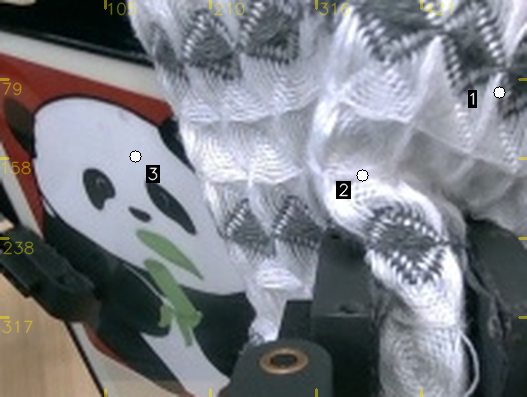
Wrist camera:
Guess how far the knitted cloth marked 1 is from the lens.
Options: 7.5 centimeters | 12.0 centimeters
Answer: 7.5 centimeters
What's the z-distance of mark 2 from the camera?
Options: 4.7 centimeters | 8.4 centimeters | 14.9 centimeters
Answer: 8.4 centimeters
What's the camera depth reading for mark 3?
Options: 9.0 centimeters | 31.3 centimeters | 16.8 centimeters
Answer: 16.8 centimeters
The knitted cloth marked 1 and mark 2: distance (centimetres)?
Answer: 2.2 centimeters
